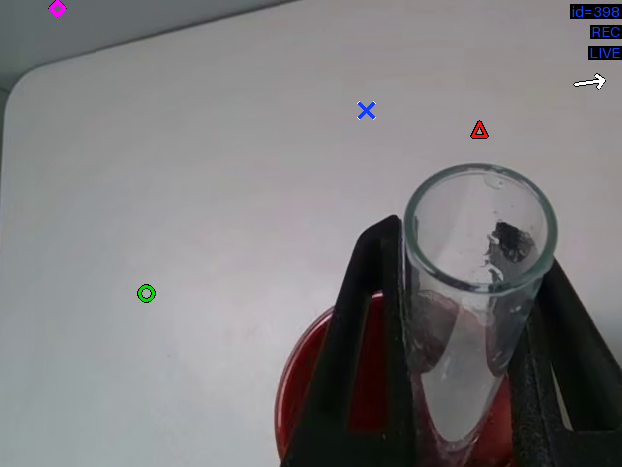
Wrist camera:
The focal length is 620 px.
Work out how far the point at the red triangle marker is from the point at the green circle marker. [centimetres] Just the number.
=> 20
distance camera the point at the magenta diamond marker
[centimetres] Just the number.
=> 35
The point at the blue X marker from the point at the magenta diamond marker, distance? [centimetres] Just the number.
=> 18
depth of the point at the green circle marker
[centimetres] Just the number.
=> 35
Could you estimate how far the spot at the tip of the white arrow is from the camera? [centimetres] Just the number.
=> 27
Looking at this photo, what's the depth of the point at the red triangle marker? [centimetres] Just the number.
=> 29
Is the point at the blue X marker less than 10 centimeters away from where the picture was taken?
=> Nope.
